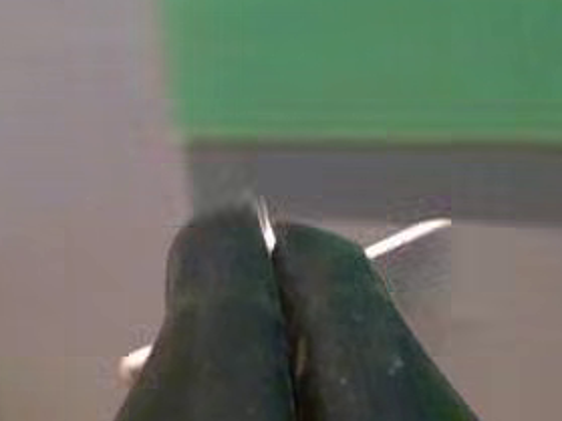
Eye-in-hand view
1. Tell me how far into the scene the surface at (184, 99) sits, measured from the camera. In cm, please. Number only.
47.9
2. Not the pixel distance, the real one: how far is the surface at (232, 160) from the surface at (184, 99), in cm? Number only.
5.3
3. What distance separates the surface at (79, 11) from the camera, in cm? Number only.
46.7
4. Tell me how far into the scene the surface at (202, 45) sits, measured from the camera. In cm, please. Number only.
45.9
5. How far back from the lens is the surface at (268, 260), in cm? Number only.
8.3
